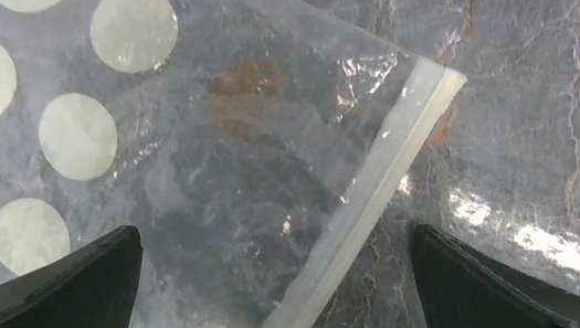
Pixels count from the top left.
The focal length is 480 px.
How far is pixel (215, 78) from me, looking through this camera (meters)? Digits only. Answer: 0.158
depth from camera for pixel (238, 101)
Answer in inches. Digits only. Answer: 6.2
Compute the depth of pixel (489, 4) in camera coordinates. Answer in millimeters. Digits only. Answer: 149
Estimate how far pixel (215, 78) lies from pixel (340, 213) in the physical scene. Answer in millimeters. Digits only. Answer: 60
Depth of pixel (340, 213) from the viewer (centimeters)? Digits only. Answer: 15.6
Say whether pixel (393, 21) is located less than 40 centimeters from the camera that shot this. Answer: yes
